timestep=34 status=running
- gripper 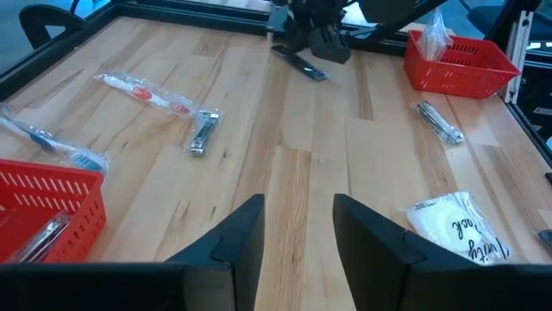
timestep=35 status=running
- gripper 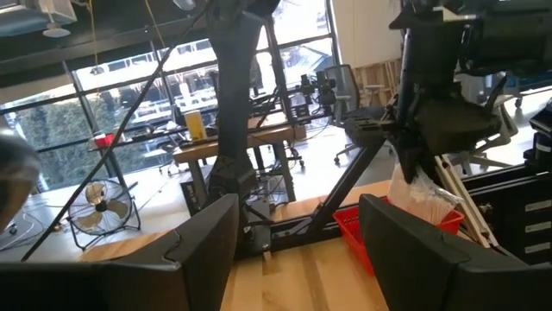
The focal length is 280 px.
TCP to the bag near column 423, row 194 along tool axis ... 27.6 cm
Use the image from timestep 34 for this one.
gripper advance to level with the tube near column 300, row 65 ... 40.5 cm
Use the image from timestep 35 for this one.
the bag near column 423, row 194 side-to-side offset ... right 20.6 cm
